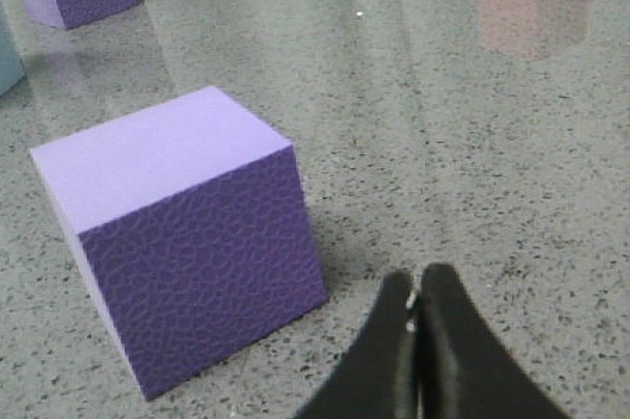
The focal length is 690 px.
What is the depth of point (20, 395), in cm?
20.7
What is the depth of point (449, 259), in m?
0.243
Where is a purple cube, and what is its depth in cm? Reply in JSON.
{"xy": [176, 196], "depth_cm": 18.5}
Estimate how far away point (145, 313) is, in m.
0.191
